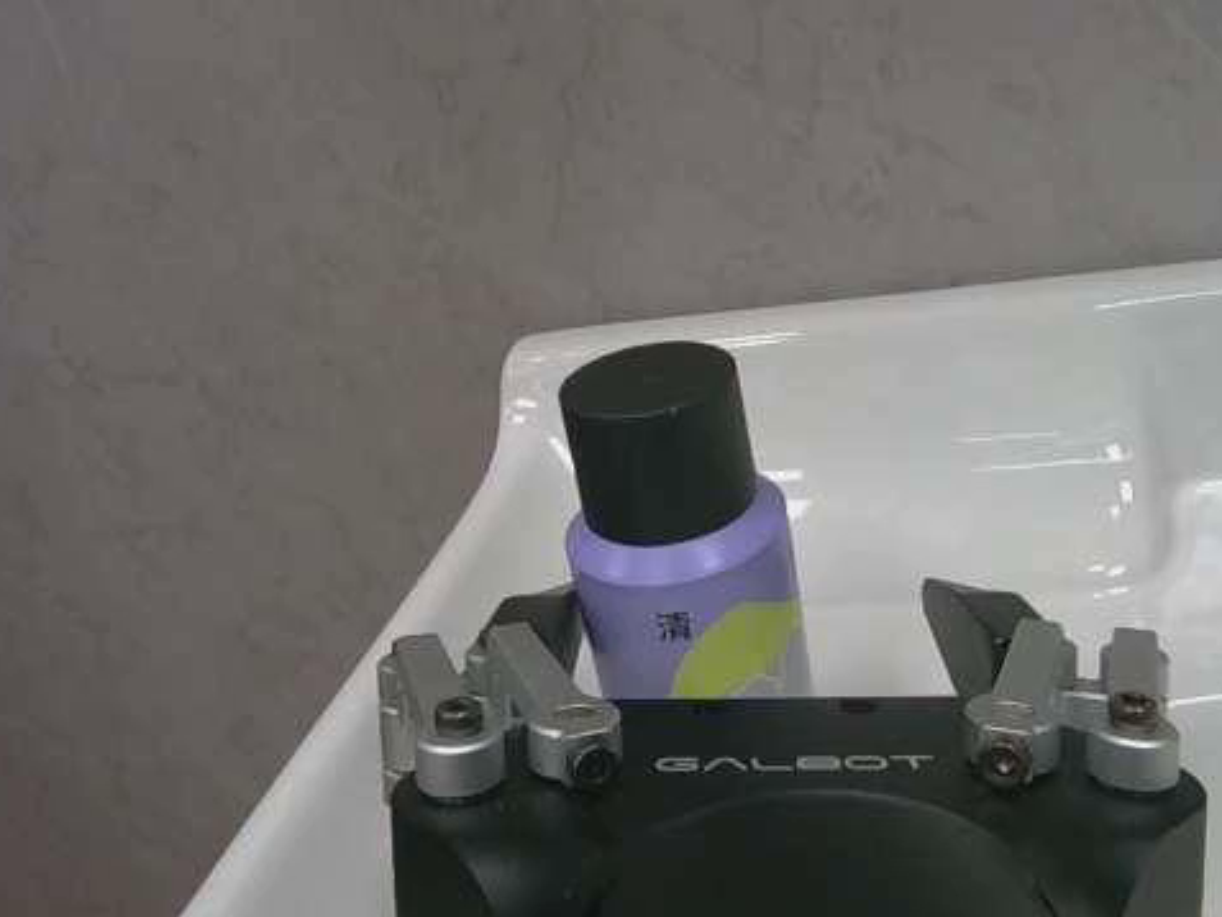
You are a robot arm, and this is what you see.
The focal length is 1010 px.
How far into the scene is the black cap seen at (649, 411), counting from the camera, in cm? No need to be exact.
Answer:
Its depth is about 17 centimetres.
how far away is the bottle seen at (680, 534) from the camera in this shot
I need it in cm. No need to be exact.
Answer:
That's 18 centimetres.
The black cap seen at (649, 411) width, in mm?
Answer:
I'd say 31 millimetres.
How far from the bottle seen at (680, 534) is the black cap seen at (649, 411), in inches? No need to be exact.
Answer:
Roughly 1 inch in a straight line.
